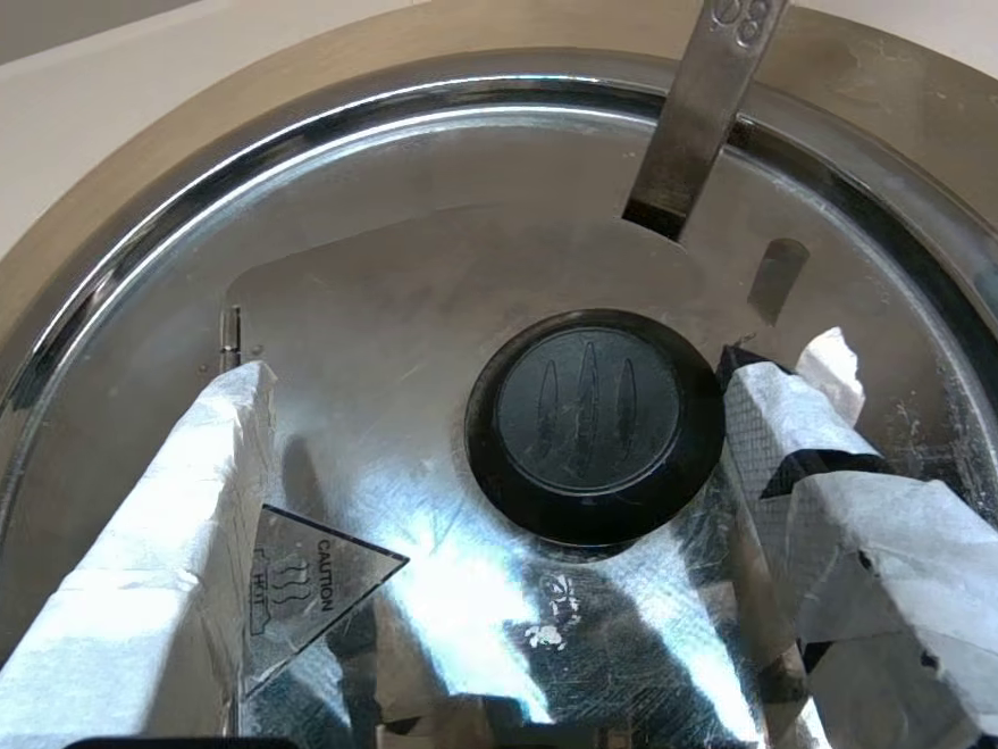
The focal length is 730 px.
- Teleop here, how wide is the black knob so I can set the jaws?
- 1.2 in
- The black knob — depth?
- 3.5 in
